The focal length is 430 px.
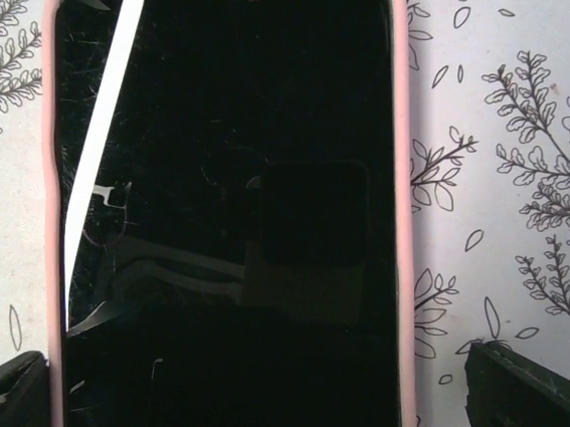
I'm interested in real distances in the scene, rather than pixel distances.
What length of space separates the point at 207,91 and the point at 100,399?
0.07 m

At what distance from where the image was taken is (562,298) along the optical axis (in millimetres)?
99

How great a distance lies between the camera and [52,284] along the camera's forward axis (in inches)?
3.77

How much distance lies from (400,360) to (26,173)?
97 millimetres

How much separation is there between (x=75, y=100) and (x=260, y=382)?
7.4cm

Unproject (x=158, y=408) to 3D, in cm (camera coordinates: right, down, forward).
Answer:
(-2.9, 4.4, 9.5)

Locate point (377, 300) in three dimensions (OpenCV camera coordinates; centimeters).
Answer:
(2.0, 1.9, 9.6)

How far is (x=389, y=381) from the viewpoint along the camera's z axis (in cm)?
9.6

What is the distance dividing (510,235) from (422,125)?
0.103ft

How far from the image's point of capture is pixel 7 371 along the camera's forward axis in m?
0.08

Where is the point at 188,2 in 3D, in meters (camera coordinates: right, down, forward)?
(-0.021, -0.045, 0.091)

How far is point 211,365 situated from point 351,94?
0.214ft

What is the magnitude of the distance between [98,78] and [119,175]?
21 millimetres

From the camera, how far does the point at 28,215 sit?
0.10m

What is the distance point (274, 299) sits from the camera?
0.09 metres

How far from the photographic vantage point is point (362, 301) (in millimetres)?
96

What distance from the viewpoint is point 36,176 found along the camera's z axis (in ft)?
0.32

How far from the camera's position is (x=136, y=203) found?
0.09 metres
